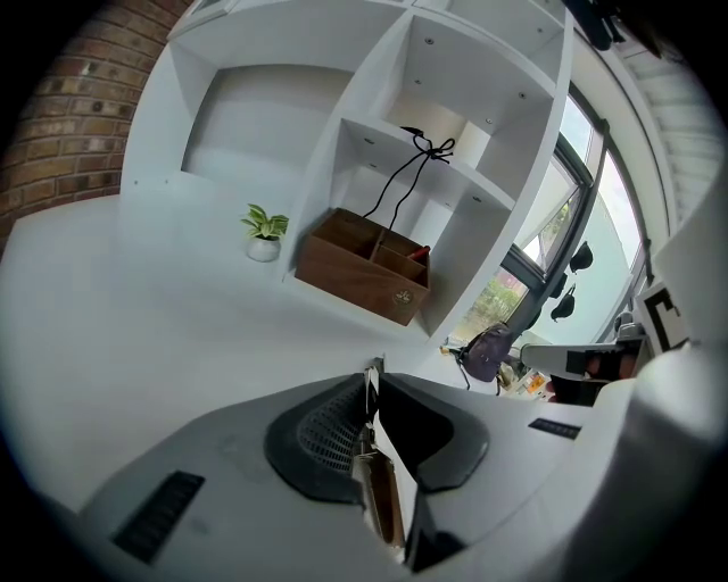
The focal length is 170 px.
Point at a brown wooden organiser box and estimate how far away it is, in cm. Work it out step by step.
Pixel: (349, 257)
Edge pixels: (306, 237), (428, 292)
Span in pixels = sqrt((428 - 306)^2 + (292 - 237)^2) = 134 px
True span ≈ 18.8 cm
Depth = focal length * true span / span in pixels = 170 * 18.8 / 134 = 23.9 cm
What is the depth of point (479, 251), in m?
0.229
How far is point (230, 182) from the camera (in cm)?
46.4
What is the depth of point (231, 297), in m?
0.170
